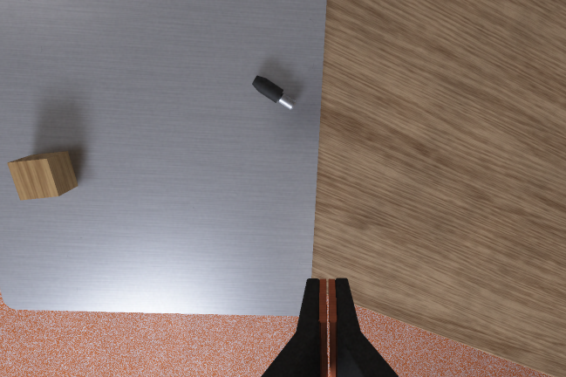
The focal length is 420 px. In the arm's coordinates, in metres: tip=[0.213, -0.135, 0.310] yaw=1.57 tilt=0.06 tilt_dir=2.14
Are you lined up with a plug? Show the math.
Plug: pixel (273, 92)
Spot straight below the gripper: (311, 157)
Gap right in the image ≈ -0.030 m
Gap up in the image ≈ 0.058 m
Image right, in the arm's axes = (cos(yaw), sin(yaw)) = (cos(1.57), sin(1.57)) = (0.001, 1.000)
Image up, in the arm's axes = (-sin(yaw), cos(yaw)) = (-1.000, 0.001)
Move = gap right * image right + gap up * image up = -0.030 * (0.001, 1.000) + 0.058 * (-1.000, 0.001) = (-0.058, -0.030) m
Target = tip + move = (0.213, -0.135) + (-0.058, -0.030) = (0.155, -0.165) m
Distance to move = sqrt((-0.058)^2 + (-0.030)^2) = 0.065 m
Lined up (within 0.02 m)? 0.065 >= 0.02, so no
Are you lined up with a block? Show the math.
Block: pixel (43, 175)
Spot straight below the gripper: (311, 157)
Gap right in the image ≈ -0.216 m
Gap up in the image ≈ -0.003 m
Image right, in the arm's axes = (cos(yaw), sin(yaw)) = (cos(1.57), sin(1.57)) = (0.001, 1.000)
Image up, in the arm's axes = (-sin(yaw), cos(yaw)) = (-1.000, 0.001)
Move = gap right * image right + gap up * image up = -0.216 * (0.001, 1.000) + (-0.003) * (-1.000, 0.001) = (0.003, -0.216) m
Target = tip + move = (0.213, -0.135) + (0.003, -0.216) = (0.216, -0.351) m
Distance to move = sqrt(0.003^2 + (-0.216)^2) = 0.216 m
Lined up (within 0.02 m)? 0.216 >= 0.02, so no
